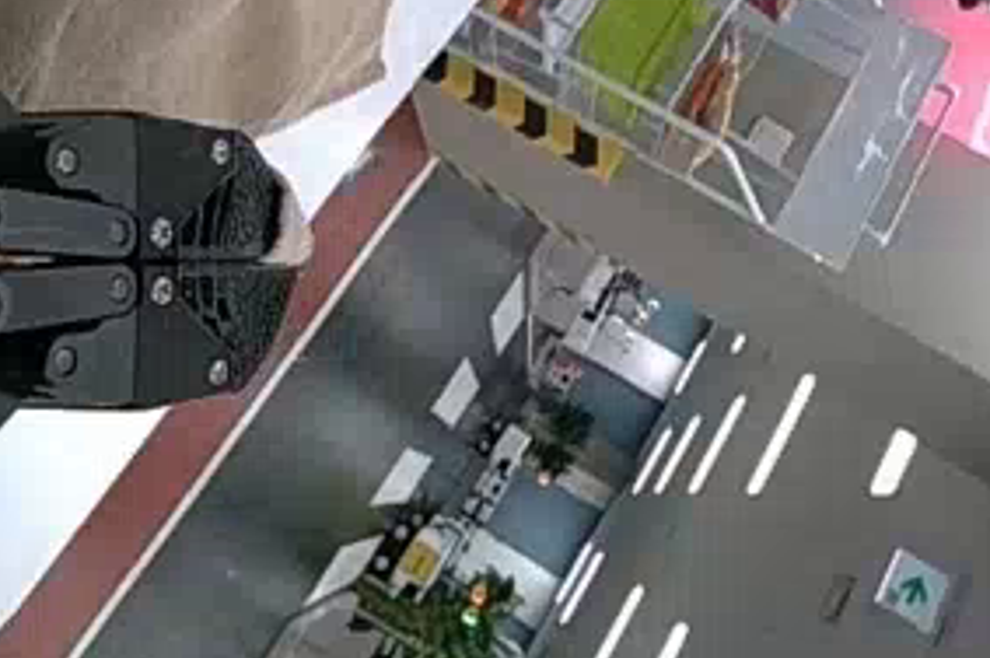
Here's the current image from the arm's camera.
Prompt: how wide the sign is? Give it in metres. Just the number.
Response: 0.24

